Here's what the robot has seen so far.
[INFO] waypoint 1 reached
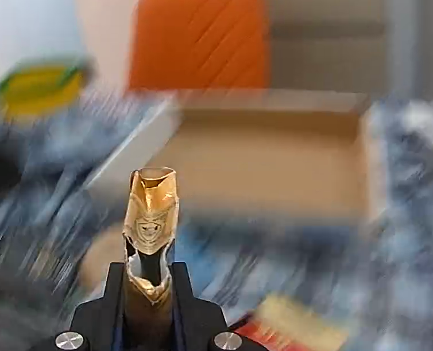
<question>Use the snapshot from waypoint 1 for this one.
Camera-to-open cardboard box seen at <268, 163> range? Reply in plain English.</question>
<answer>The camera is separated from the open cardboard box seen at <268, 163> by 37.0 cm.</answer>
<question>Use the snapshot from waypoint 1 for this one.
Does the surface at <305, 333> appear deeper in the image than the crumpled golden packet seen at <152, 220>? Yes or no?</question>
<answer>yes</answer>
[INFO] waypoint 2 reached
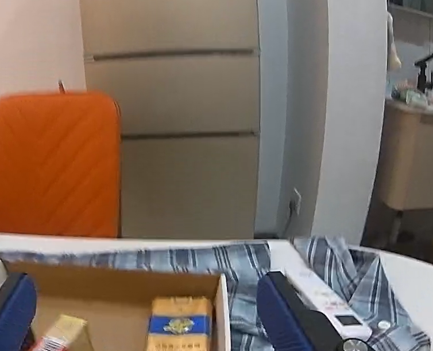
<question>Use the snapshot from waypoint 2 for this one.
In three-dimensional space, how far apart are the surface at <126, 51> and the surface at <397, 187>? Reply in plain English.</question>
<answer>The surface at <126, 51> and the surface at <397, 187> sit about 111.9 cm from each other.</answer>
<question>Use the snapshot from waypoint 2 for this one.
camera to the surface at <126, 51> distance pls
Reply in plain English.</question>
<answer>The picture puts the surface at <126, 51> at a depth of 94.9 cm.</answer>
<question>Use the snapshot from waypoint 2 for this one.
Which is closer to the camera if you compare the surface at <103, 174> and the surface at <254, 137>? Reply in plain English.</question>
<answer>Out of the surface at <103, 174> and the surface at <254, 137>, closest to the camera is the surface at <103, 174>.</answer>
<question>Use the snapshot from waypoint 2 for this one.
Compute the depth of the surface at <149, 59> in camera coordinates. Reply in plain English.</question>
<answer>In camera coordinates, the surface at <149, 59> has a depth of 96.4 cm.</answer>
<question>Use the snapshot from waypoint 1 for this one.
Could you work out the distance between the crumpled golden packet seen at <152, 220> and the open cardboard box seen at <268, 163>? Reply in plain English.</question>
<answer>The crumpled golden packet seen at <152, 220> and the open cardboard box seen at <268, 163> sit about 28.5 cm from each other.</answer>
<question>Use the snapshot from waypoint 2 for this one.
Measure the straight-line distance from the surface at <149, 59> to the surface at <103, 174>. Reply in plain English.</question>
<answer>The distance from the surface at <149, 59> to the surface at <103, 174> is 50.7 cm.</answer>
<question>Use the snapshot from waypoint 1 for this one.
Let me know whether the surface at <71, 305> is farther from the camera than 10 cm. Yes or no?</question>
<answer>yes</answer>
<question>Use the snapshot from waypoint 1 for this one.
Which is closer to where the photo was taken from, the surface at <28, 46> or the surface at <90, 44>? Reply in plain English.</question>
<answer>In the depth comparison of the surface at <28, 46> and the surface at <90, 44>, the closer one is the surface at <90, 44>.</answer>
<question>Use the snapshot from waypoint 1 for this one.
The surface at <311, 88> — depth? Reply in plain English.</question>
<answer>From the lens, the surface at <311, 88> is about 112.3 cm away.</answer>
